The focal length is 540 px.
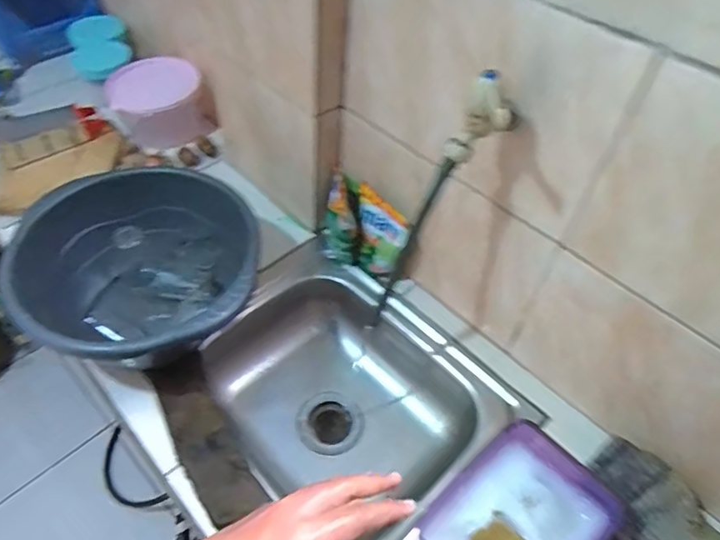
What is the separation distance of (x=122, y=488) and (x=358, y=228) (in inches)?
44.68

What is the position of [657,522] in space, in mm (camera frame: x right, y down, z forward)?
(364, 309, 674)

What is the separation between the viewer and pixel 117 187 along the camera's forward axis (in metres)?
0.86

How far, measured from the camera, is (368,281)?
0.96 meters

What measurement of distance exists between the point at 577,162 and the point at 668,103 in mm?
113

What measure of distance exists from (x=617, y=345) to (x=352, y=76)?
0.53 metres

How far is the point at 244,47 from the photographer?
97.1 centimetres

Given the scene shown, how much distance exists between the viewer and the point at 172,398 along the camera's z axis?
78.2 centimetres

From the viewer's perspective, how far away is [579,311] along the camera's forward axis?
71.6cm

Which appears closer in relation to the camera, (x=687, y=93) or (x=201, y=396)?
(x=687, y=93)

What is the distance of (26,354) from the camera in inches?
66.59

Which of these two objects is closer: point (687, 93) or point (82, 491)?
point (687, 93)

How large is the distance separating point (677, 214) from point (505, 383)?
0.37 m

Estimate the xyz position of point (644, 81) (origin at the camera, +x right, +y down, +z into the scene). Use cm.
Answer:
(26.8, -17.8, 51.7)

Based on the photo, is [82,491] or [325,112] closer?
[325,112]

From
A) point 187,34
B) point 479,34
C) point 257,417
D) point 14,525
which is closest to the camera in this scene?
point 479,34

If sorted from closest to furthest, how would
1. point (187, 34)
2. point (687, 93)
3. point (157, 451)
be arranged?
point (687, 93)
point (157, 451)
point (187, 34)

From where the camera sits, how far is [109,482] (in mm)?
1500

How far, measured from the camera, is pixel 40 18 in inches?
56.17

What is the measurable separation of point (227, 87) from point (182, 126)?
0.19 meters

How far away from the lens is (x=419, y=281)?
0.94m

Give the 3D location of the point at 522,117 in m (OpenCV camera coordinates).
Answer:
(0.185, -0.174, 0.619)

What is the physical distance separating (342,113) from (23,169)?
2.277 ft
